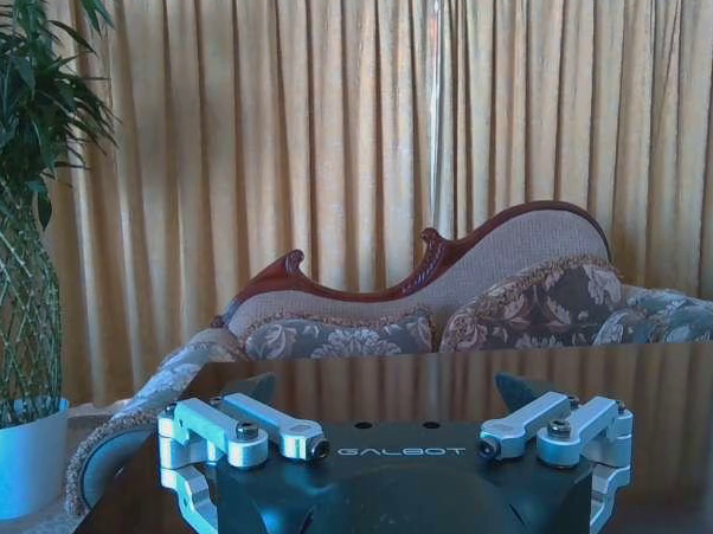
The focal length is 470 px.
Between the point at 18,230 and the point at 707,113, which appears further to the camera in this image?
the point at 707,113

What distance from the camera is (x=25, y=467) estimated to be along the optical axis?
1641mm

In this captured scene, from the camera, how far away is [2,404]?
1.67m

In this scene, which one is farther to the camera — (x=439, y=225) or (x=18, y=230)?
(x=439, y=225)

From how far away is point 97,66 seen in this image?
2.22 metres

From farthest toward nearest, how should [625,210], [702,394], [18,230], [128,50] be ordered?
[625,210] → [128,50] → [18,230] → [702,394]

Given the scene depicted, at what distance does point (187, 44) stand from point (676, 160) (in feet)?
8.82

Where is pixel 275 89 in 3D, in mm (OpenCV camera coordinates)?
(-402, -881, 2325)

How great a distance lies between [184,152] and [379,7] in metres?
1.21

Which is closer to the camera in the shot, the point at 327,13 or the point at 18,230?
the point at 18,230

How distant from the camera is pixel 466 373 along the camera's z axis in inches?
25.81

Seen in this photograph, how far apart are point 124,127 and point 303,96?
877 millimetres

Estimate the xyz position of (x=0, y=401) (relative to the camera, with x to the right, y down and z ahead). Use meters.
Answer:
(-1.276, 0.485, 1.669)

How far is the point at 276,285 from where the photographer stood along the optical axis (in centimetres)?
187.3

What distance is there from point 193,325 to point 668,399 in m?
2.25

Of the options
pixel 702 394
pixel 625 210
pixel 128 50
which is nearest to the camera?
pixel 702 394

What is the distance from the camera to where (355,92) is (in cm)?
236.4

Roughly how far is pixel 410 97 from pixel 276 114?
0.68 m

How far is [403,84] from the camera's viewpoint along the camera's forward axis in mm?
2365

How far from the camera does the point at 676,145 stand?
2589mm

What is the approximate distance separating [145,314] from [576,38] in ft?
8.79

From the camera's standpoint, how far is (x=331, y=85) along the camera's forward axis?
7.679 ft

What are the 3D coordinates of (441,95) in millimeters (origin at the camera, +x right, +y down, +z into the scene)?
(435, -882, 2396)
